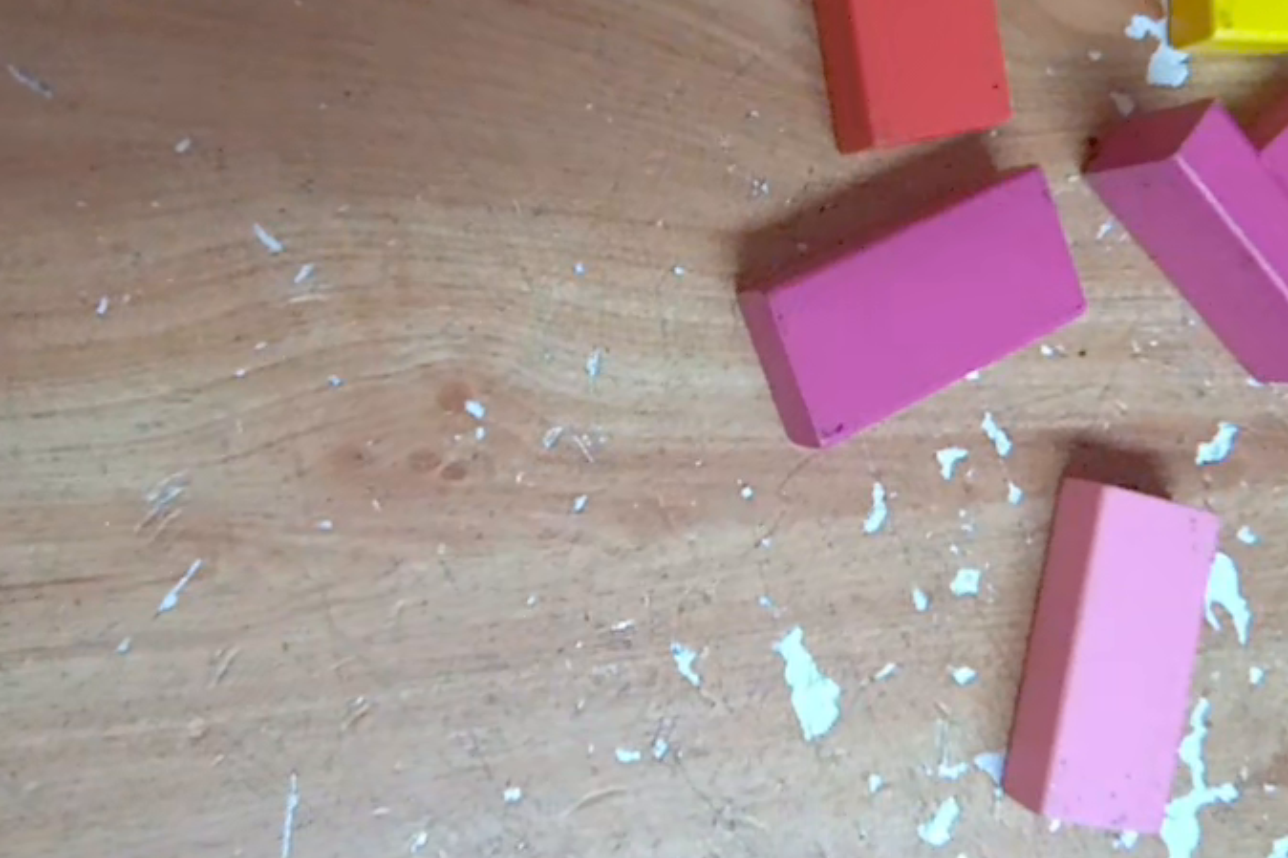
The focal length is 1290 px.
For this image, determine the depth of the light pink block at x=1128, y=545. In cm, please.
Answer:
24.4 cm
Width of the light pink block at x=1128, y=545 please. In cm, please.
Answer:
3.2 cm
